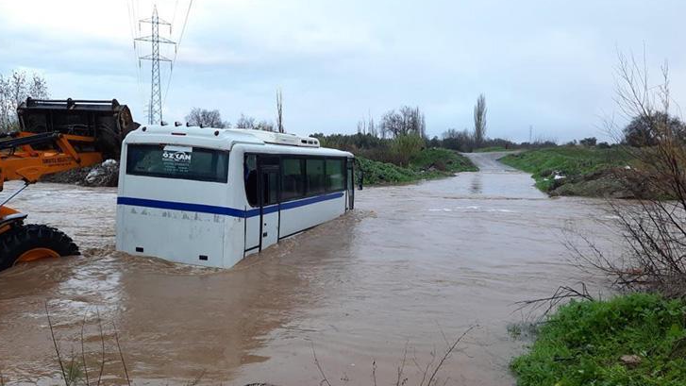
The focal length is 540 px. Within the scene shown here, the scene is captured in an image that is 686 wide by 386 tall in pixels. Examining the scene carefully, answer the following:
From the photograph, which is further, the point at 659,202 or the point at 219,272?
the point at 219,272

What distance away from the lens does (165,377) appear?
16.8 feet

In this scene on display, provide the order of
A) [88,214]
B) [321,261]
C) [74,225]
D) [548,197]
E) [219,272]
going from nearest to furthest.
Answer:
1. [219,272]
2. [321,261]
3. [74,225]
4. [88,214]
5. [548,197]

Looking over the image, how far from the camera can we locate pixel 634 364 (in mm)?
4584

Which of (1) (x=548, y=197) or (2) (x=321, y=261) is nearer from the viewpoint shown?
(2) (x=321, y=261)

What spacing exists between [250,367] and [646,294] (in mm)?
4287

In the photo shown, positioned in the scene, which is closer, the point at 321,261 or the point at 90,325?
the point at 90,325

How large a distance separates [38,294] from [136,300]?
1370 mm

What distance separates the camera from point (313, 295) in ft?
27.0

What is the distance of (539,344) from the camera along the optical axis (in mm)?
5618

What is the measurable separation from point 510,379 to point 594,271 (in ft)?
17.9

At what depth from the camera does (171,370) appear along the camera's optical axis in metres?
5.29

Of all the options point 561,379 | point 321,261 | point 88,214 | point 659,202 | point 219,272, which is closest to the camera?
point 561,379

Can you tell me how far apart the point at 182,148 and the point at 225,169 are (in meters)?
0.87

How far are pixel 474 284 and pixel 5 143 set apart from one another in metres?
7.44

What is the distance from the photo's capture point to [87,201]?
2228 centimetres

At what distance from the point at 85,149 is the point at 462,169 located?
2151 inches

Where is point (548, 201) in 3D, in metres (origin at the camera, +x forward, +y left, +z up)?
(24.55, -9.32, -0.38)

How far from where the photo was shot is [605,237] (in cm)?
1418

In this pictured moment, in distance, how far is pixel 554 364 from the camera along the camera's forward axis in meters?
4.93

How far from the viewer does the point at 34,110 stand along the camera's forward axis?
8.36 meters

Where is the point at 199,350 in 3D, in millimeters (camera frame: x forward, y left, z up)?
(5843, 1541, -1692)

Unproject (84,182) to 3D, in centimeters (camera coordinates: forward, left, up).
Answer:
(3103, 1473, 59)
